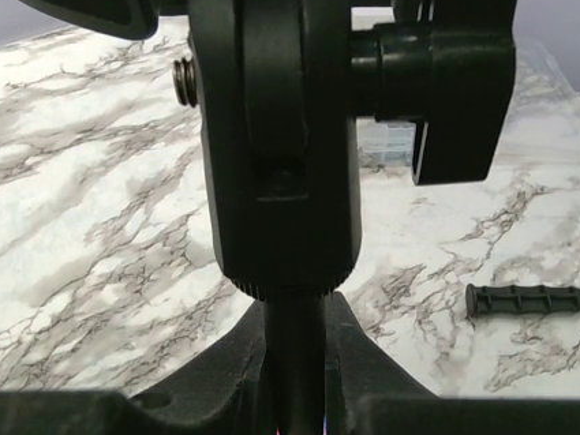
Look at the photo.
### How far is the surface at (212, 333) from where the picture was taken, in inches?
About 13.7 in.

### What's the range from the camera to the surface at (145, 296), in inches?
Around 14.6 in.

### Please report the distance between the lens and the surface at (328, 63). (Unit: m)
0.062 m.

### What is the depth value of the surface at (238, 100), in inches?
2.5 in or so.

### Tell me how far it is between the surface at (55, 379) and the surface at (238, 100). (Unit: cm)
Just about 31.8 cm.

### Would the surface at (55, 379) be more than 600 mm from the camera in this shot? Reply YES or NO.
NO

